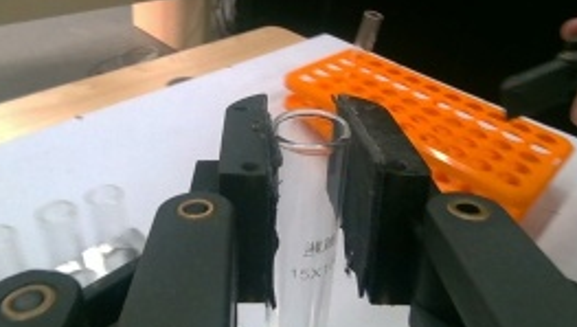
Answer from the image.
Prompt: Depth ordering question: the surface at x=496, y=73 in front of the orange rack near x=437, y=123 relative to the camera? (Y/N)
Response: N

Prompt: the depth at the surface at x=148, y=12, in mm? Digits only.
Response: 2168

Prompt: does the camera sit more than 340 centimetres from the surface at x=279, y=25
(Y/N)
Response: N

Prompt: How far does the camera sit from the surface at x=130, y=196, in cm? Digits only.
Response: 37.0

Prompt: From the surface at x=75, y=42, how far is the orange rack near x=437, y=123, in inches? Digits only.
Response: 79.8

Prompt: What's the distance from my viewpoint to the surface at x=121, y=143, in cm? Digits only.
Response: 42.2

